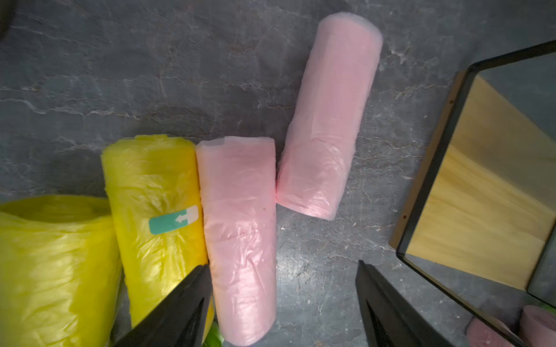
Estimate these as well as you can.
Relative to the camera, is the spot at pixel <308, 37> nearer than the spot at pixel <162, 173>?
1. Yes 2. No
2. No
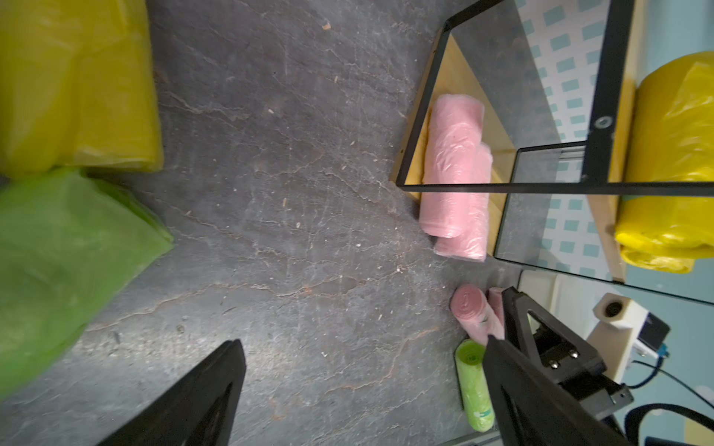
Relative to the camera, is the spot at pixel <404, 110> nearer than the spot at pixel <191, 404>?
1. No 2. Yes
1. No
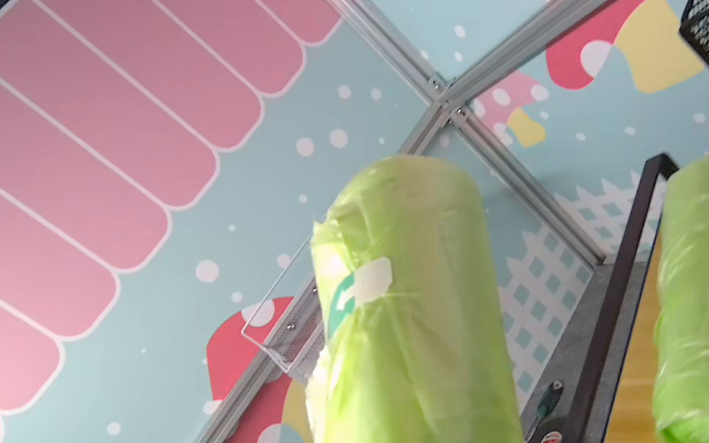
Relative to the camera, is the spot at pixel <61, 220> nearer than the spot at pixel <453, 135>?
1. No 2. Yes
2. Yes
